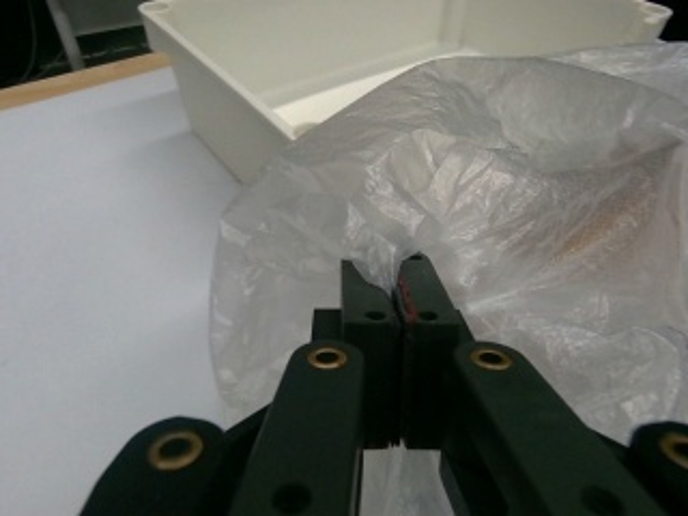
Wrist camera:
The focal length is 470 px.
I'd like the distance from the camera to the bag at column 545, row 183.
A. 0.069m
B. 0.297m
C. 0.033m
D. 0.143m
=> D.
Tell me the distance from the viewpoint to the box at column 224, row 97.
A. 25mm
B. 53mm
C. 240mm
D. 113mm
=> C.
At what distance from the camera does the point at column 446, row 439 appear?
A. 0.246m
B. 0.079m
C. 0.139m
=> B.
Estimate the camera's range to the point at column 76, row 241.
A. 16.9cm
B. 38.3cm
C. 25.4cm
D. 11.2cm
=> C.
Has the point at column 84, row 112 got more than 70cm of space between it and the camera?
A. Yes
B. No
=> B.
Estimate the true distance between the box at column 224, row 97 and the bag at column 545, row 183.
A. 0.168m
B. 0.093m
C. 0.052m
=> A.
